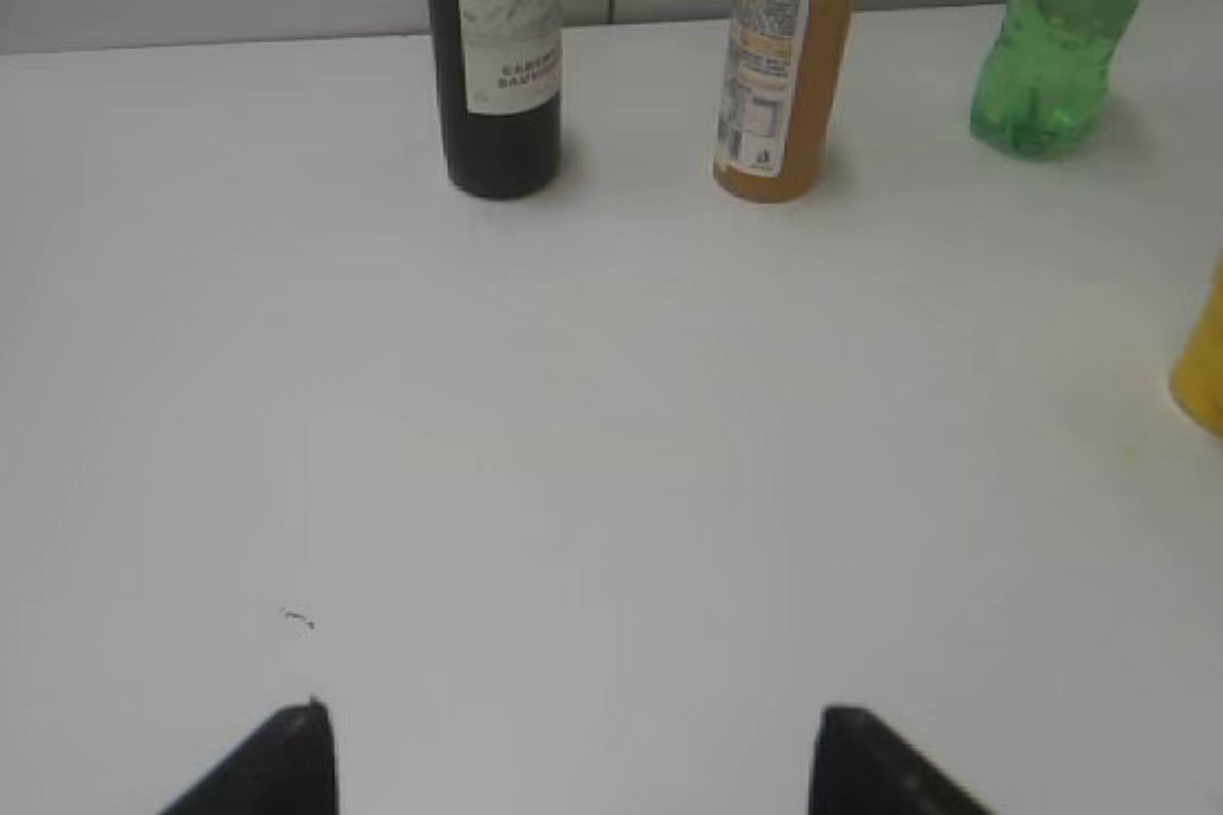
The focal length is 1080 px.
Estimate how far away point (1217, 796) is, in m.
0.346
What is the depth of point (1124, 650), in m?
0.379
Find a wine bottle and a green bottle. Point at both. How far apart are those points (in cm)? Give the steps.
Wine bottle: pixel (504, 100), depth ≈ 50.5 cm
Green bottle: pixel (1044, 67), depth ≈ 52.7 cm
Offset in the image plane ≈ 26.0 cm
Depth offset = 52.7 − 50.5 = 2.2 cm
Distance = √(offset in the image plane² + depth offset²) = √(26.0² + 2.2²) = 26.1 cm
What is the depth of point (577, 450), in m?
0.440
